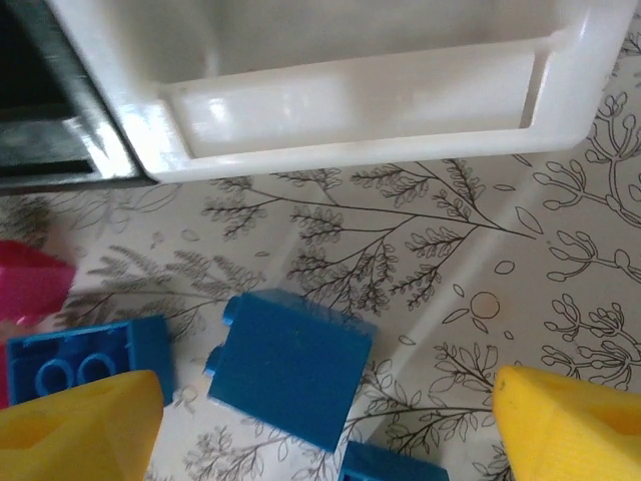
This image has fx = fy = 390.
1. Wiping the photo from its right edge toward its left edge, which gets reached sooner, the pink lego located at (36, 280) or the blue brick located at (366, 463)?
the blue brick
2. Measuring each object's horizontal distance from the right edge of the image, which is closer, the blue brick located at (366, 463) or the blue lego located at (52, 363)?
the blue brick
3. Should a person facing the camera turn right to look at the blue lego located at (52, 363)?
yes
4. In standard image coordinates, where y grows downward, which of the pink lego located at (36, 280) or the blue lego located at (52, 363) has the smaller y value?
the pink lego
5. Because of the pink lego located at (36, 280), which side of the frame is the risky lane, left or right?
left
